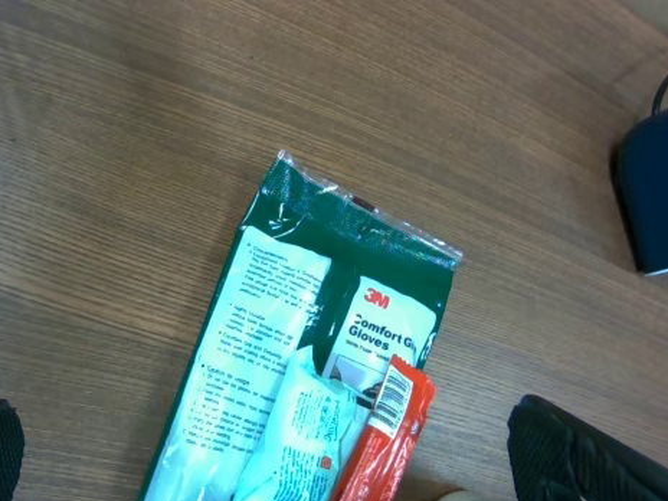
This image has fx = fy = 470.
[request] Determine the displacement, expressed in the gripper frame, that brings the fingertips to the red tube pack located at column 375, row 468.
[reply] right: 0.051m; down: 0.110m; forward: 0.081m
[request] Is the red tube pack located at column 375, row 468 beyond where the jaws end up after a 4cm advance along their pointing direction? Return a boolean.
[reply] true
